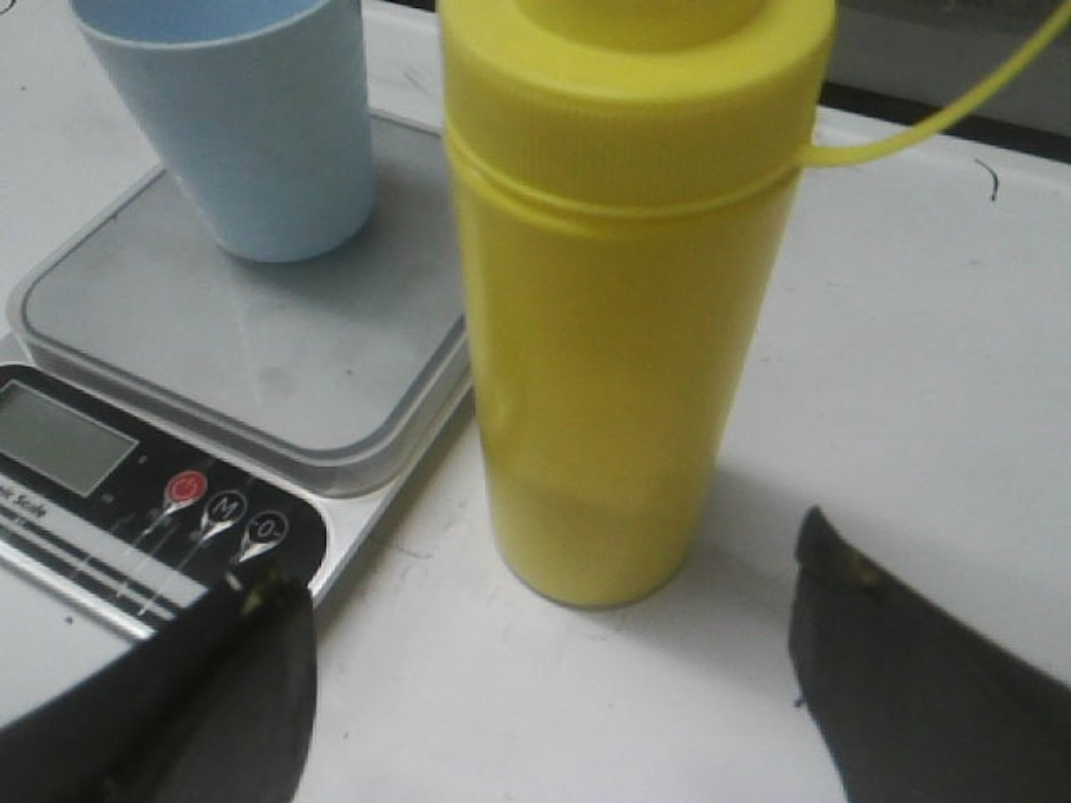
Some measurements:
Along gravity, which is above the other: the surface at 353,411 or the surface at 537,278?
The surface at 537,278.
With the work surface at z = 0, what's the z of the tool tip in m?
0.116 m.
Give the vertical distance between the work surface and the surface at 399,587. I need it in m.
0.000 m.
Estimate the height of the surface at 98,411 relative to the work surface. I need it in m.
0.022 m.
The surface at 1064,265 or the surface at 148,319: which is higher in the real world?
The surface at 148,319.
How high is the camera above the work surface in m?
0.227 m.
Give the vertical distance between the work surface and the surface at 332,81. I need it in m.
0.103 m.
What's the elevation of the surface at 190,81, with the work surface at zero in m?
0.113 m.
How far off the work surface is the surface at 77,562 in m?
0.020 m.
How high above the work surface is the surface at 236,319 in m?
0.037 m.
